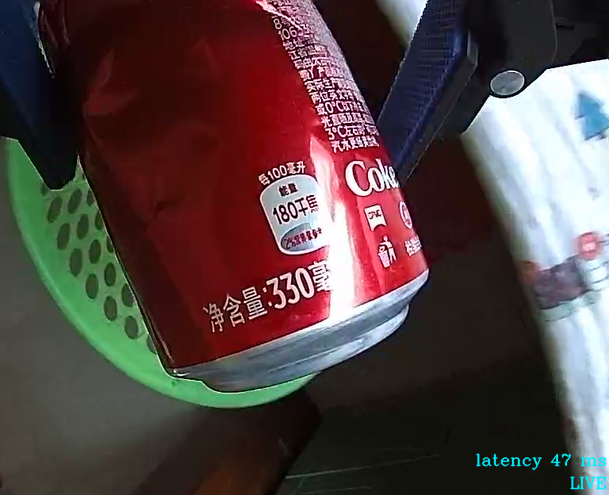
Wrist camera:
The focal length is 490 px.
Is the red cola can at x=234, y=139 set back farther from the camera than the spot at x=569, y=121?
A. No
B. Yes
A
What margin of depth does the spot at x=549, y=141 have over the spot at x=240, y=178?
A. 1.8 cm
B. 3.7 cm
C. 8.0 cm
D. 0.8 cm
C
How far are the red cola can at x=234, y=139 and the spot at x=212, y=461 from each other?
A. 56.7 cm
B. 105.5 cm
B
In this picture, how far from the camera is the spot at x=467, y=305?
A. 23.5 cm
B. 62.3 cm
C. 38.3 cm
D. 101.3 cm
D
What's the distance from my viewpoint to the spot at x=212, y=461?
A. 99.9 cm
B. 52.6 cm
A
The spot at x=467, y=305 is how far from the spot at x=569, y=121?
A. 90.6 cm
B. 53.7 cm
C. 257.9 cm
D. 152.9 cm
A
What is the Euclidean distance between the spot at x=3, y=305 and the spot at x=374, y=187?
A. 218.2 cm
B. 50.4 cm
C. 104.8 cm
A
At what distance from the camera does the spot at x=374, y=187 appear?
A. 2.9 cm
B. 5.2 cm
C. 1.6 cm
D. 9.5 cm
D
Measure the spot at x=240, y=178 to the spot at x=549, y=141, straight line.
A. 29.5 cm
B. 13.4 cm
B
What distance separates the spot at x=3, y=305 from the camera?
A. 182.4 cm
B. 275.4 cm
A
